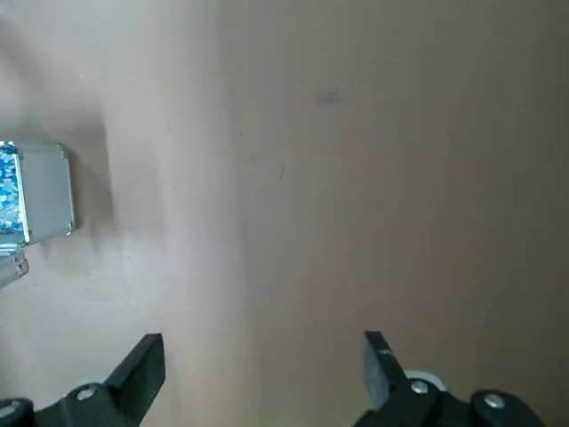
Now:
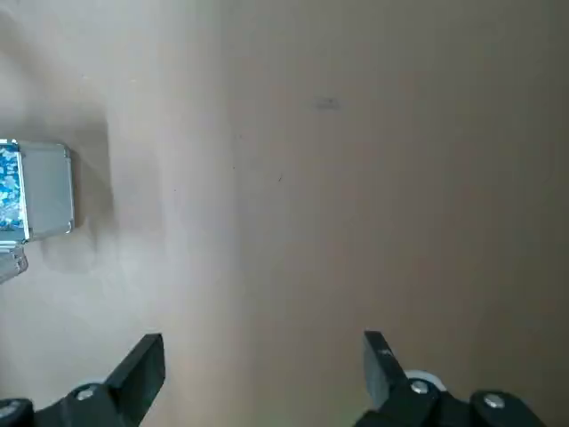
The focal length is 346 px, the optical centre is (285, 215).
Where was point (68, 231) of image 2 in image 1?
[69, 233]
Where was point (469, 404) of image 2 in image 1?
on the gripper
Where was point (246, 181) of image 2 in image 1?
[246, 178]
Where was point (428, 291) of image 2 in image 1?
[432, 286]
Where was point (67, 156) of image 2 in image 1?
[64, 157]
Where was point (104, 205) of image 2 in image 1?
[104, 205]
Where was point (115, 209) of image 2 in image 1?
[115, 209]
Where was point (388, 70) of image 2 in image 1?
[389, 63]
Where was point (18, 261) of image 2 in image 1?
[18, 264]
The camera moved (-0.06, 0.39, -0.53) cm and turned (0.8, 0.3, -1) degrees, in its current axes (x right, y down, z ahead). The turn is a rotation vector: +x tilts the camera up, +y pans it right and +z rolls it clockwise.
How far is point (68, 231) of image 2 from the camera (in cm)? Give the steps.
In image 1: (69, 233)
Lens distortion: small
Corrected for the turn = (69, 233) rotated by (-0.8, -0.3, 1) degrees = (66, 234)
Shift in y = 234 − 231 = 3 px, too small to triangulate
Depth ≈ 62.8 cm
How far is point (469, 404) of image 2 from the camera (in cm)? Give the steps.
In image 1: it moves with the camera, so can't triangulate
Depth ≈ 9.6 cm
